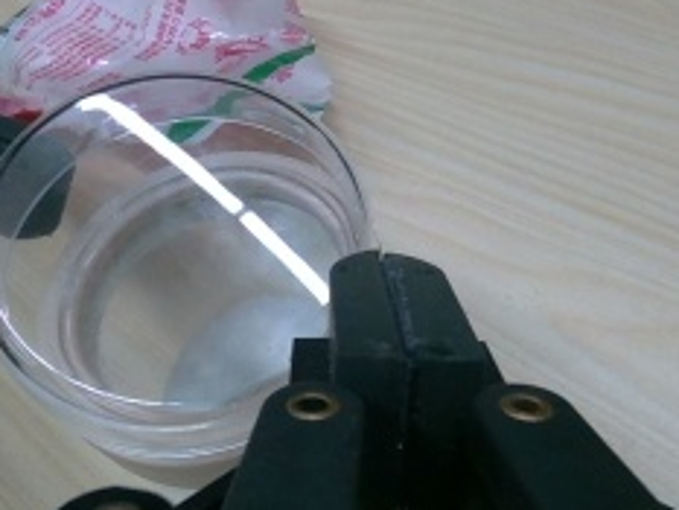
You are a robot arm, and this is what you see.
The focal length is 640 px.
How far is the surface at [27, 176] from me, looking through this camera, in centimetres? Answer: ~12.8 centimetres
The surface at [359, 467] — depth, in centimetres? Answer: ~6.0 centimetres
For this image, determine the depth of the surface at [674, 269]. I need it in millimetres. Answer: ~229 millimetres
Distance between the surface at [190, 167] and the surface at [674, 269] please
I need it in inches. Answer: ~7.2 inches
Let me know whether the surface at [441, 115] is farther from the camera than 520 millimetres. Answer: no
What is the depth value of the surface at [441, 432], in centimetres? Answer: ~7.6 centimetres
